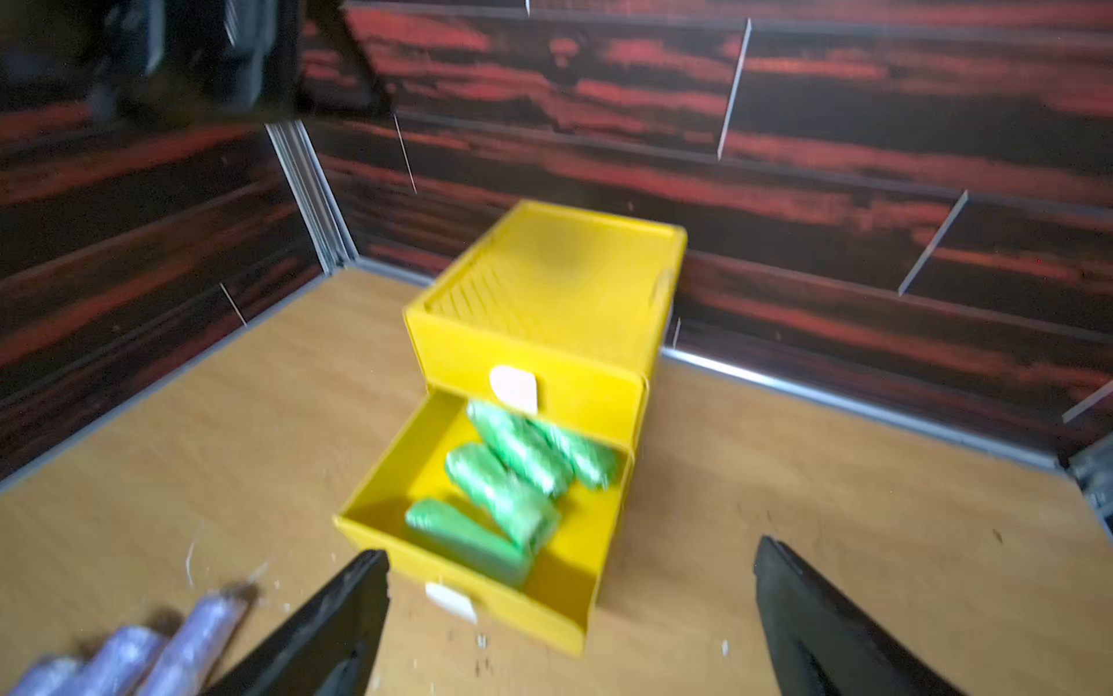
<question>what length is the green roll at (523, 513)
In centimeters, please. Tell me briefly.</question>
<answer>I'd guess 10.5 centimetres.</answer>
